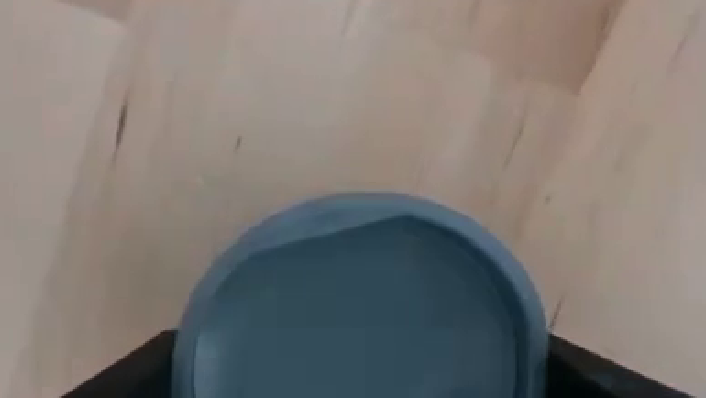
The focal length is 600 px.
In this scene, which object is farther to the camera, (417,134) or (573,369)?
(417,134)

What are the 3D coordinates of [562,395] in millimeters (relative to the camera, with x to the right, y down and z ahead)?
(32, 30, 92)

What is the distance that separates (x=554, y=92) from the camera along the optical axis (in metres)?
0.131

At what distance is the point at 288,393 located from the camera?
3.98 inches

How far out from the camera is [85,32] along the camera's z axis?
119mm

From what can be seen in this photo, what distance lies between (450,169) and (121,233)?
0.228 ft

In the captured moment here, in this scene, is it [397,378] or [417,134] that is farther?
[417,134]

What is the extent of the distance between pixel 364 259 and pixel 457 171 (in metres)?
0.036

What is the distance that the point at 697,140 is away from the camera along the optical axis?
13.5cm

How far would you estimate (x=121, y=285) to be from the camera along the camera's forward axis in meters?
0.121

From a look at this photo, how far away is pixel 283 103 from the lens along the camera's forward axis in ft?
0.406

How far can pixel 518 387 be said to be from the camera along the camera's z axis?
104 mm

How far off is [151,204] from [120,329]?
0.027 m

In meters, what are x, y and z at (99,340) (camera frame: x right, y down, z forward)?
(-0.053, 0.030, 0.120)

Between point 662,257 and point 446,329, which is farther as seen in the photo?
point 662,257

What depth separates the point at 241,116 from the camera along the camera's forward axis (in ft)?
0.403

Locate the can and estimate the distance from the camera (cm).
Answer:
(358, 375), 10.2 cm

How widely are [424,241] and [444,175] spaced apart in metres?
0.028
